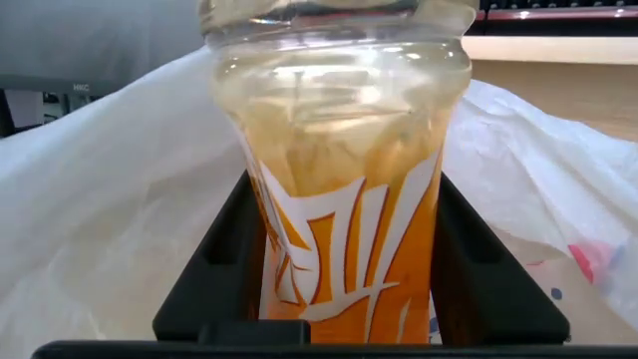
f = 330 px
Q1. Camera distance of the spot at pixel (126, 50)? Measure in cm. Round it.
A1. 34cm

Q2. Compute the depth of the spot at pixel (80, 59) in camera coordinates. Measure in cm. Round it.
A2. 35cm

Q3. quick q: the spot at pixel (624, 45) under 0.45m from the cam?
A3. yep

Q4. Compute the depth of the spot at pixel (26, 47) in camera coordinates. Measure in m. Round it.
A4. 0.36m

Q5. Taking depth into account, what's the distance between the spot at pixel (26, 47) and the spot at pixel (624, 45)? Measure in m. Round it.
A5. 0.55m

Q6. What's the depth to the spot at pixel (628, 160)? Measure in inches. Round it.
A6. 7in

